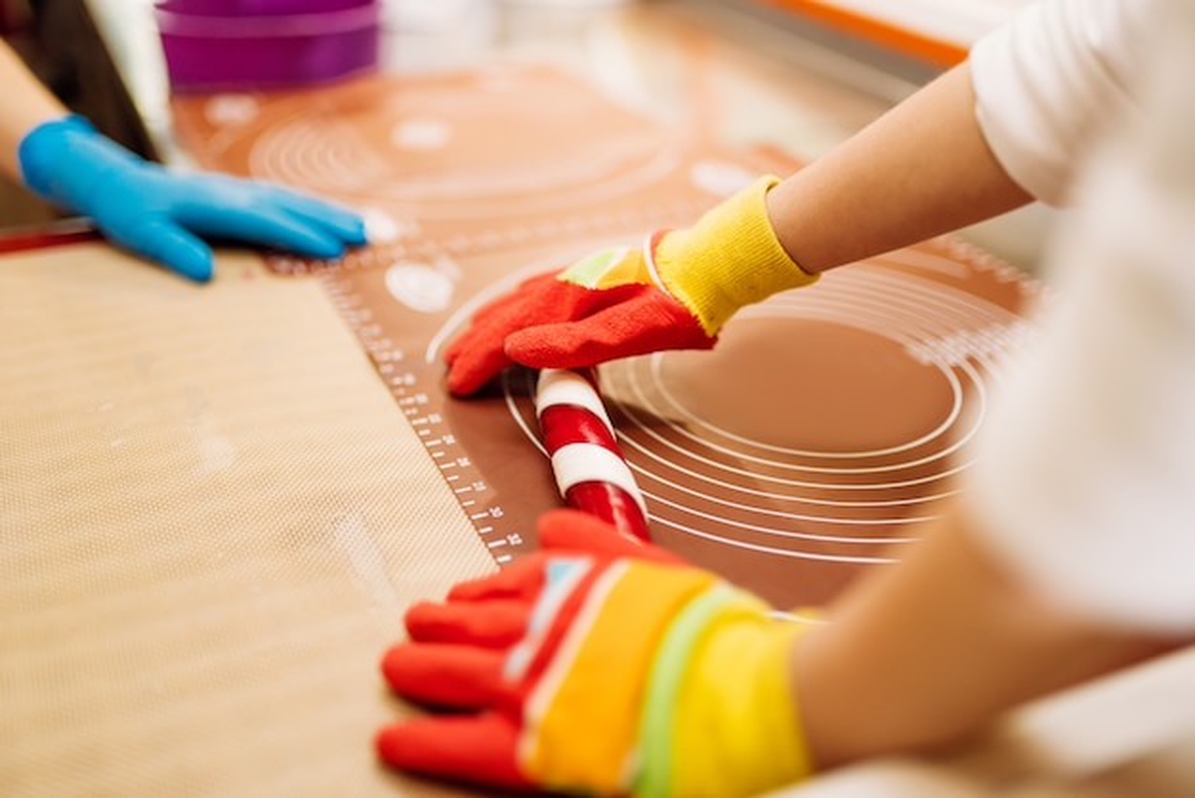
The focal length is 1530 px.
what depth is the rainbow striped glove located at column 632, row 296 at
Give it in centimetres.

The estimated depth of the rainbow striped glove located at column 632, row 296 from the camera is 79.2 cm.

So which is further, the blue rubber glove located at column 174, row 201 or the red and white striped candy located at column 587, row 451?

Comparing the blue rubber glove located at column 174, row 201 with the red and white striped candy located at column 587, row 451, the object at greater depth is the blue rubber glove.

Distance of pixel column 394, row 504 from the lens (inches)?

The distance between the lens and pixel column 394, row 504 is 28.4 in.

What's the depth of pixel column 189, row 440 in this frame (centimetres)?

The camera sees pixel column 189, row 440 at a depth of 75.3 cm.

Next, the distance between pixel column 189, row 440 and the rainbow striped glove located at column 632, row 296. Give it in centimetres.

The straight-line distance between pixel column 189, row 440 and the rainbow striped glove located at column 632, row 296 is 23.3 cm.

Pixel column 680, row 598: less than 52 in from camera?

yes

